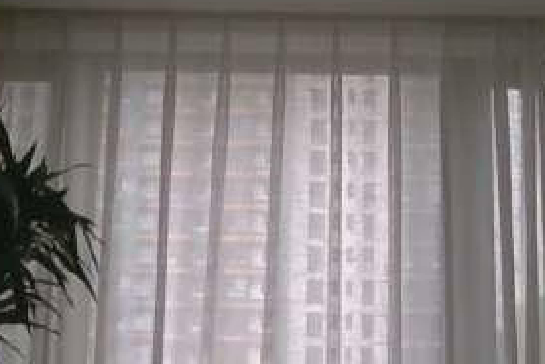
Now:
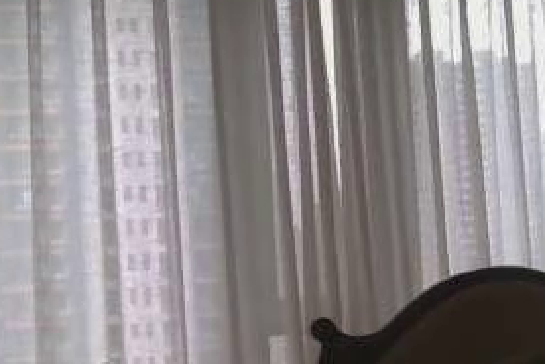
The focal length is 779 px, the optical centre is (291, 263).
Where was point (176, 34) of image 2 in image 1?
[407, 144]
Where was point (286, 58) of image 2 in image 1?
[516, 168]
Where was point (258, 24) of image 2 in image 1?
[489, 135]
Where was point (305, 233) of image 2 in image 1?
[529, 344]
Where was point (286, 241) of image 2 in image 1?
[508, 351]
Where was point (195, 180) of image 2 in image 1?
[419, 284]
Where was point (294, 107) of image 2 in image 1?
[522, 216]
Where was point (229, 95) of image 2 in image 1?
[456, 203]
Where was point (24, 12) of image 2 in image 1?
[270, 124]
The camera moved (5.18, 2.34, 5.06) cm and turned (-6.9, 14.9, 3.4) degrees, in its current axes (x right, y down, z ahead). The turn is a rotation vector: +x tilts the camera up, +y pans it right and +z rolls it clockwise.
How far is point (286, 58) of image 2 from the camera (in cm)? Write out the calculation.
In image 1: (516, 168)
Lens distortion: small
With the camera's turn undone = (516, 168) rotated by (6.9, -14.9, -3.4) degrees = (301, 69)
Parallax in x = 301 - 286 = 15 px
Pixels from centre = 301 - 291 = 10 px
Depth = (focal length * move right - pixels from centre * move ahead) / parallax = (779 * 5.18 - 10 * 5.06) / 15 = (4035.22 - 50.6) / 15 = 3984.62 / 15 = 265.6 cm
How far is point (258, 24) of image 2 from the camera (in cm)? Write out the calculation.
In image 1: (489, 135)
Lens distortion: small
With the camera's turn undone = (489, 135) rotated by (6.9, -14.9, -3.4) degrees = (274, 36)
Parallax in x = 274 - 258 = 16 px
Pixels from centre = 274 - 291 = -17 px
Depth = (focal length * move right - pixels from centre * move ahead) / parallax = (779 * 5.18 - (-17) * 5.06) / 16 = (4035.22 - (-86.02)) / 16 = 4121.24 / 16 = 257.6 cm
